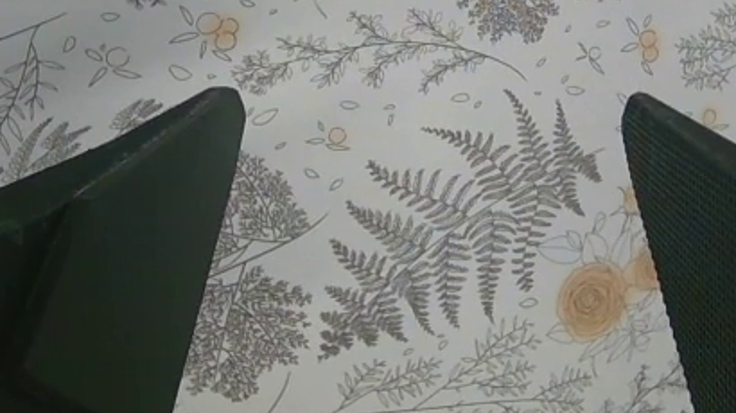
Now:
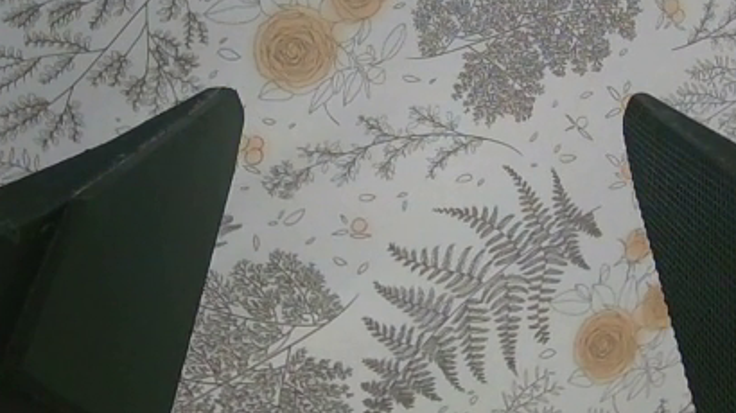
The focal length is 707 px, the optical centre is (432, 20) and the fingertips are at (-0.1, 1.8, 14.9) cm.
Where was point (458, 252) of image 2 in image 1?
[444, 179]
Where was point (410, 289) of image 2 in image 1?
[386, 215]
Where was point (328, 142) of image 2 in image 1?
[312, 37]
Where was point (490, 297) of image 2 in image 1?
[474, 233]
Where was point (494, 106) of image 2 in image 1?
[502, 22]
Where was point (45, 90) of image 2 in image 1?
out of view
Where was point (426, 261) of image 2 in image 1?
[407, 185]
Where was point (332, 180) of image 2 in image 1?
[313, 80]
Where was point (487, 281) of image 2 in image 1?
[472, 215]
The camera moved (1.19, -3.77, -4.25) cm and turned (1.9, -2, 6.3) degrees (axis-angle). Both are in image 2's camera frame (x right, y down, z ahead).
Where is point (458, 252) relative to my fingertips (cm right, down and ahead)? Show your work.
Same point in image 1: (444, 179)
Lens distortion: small
With the camera's turn undone = (444, 179) rotated by (-1.9, 2, -6.3) degrees = (488, 200)
Disparity in y = 200 − 252 = -52 px
Pixels from centre = 200 − 20 = 180 px
Depth = (focal length × move down − pixels from centre × move ahead) / disparity = (707 × (-3.77) − 180 × (-4.25)) / (-52) = (-2665.39 − (-765)) / (-52) = -1900.39 / (-52) = 36.5 cm
Right of the camera = (x − centre x) × depth / focal length = (458 − 432) × 36.5 / 707 = 1.3 cm
Down from the camera = (y − centre y) × depth / focal length = (252 − 20) × 36.5 / 707 = 12.0 cm
Offset = (right, down, depth) − fingertips = (1.3, 12.0, 36.5) − (-0.1, 1.8, 14.9) = (1.4, 10.2, 21.6) cm
Would closing now pinch that exact spot? no
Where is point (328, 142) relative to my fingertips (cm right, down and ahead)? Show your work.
Same point in image 1: (312, 37)
Lens distortion: small
With the camera's turn undone = (312, 37) rotated by (-1.9, 2, -6.3) degrees = (341, 72)
Disparity in y = 72 − 142 = -70 px
Pixels from centre = 72 − 20 = 52 px
Depth = (focal length × move down − pixels from centre × move ahead) / disparity = (707 × (-3.77) − 52 × (-4.25)) / (-70) = (-2665.39 − (-221)) / (-70) = -2444.39 / (-70) = 34.9 cm
Right of the camera = (x − centre x) × depth / focal length = (328 − 432) × 34.9 / 707 = -5.1 cm
Down from the camera = (y − centre y) × depth / focal length = (142 − 20) × 34.9 / 707 = 6.0 cm
Offset = (right, down, depth) − fingertips = (-5.1, 6.0, 34.9) − (-0.1, 1.8, 14.9) = (-5.0, 4.2, 20.0) cm
Would closing now pinch that exact spot? no
